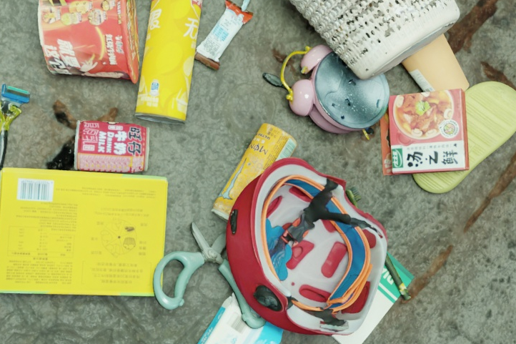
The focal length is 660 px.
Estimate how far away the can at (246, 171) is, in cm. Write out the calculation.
Opposite edges: (280, 128), (223, 219)
Real span parallel to the image plane: about 15.0 cm
Span in the image = sqrt((280 - 223)^2 + (219 - 128)^2) = 107 px
Depth = focal length * real span / span in the image = 660 * 15.0 / 107 = 92.5 cm
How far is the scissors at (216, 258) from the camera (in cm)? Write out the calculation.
Opposite edges: (154, 296), (265, 322)
Real span parallel to the image plane: about 14.9 cm
Span in the image = sqrt((265 - 154)^2 + (322 - 296)^2) = 114 px
Depth = focal length * real span / span in the image = 660 * 14.9 / 114 = 86.3 cm
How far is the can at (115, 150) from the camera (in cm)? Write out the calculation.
Opposite edges: (74, 146), (148, 146)
Real span parallel to the image plane: about 9.8 cm
Span in the image = 148 - 74 = 74 px
Depth = focal length * real span / span in the image = 660 * 9.8 / 74 = 87.4 cm
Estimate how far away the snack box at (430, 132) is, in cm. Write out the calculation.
Opposite edges: (380, 131), (467, 131)
Real span parallel to the image plane: about 12.4 cm
Span in the image = 467 - 380 = 87 px
Depth = focal length * real span / span in the image = 660 * 12.4 / 87 = 94.1 cm
